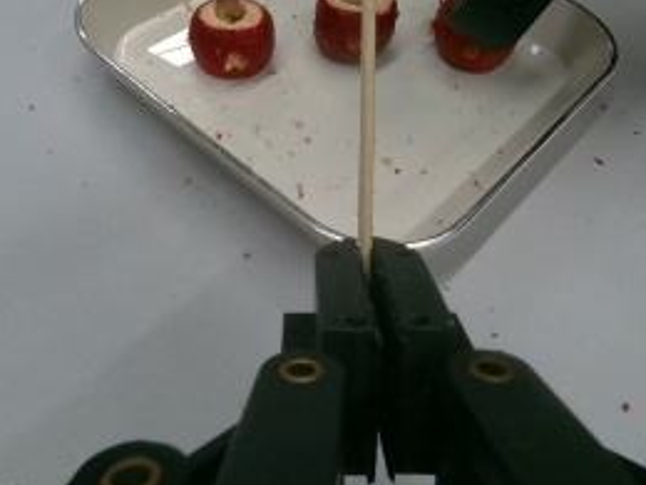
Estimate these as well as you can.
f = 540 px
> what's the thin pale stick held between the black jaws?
it looks like a wooden skewer.
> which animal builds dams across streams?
a beaver
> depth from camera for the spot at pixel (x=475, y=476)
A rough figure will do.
Approximately 6 cm.
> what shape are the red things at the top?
roundish, with hollowed tops
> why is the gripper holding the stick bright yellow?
it's not yellow, it's black
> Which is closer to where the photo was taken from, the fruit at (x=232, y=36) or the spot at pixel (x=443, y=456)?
The spot at pixel (x=443, y=456).
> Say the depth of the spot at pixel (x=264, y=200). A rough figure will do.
Approximately 15 cm.
